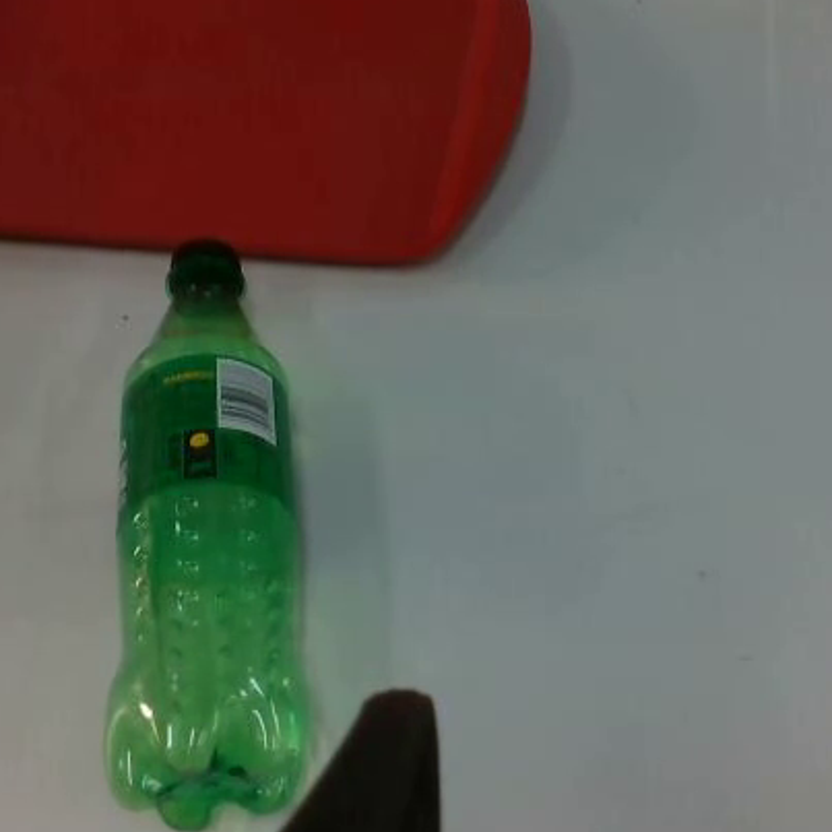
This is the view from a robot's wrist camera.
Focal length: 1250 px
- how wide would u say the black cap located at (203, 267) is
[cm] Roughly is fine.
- The black cap located at (203, 267): about 3cm.
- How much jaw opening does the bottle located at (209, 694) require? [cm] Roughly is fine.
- 6cm, roughly.
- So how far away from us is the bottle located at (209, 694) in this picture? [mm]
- Maybe 389mm.
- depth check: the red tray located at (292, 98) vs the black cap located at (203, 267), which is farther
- Probably the red tray.
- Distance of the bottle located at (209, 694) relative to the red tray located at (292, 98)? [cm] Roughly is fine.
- It's about 37cm.
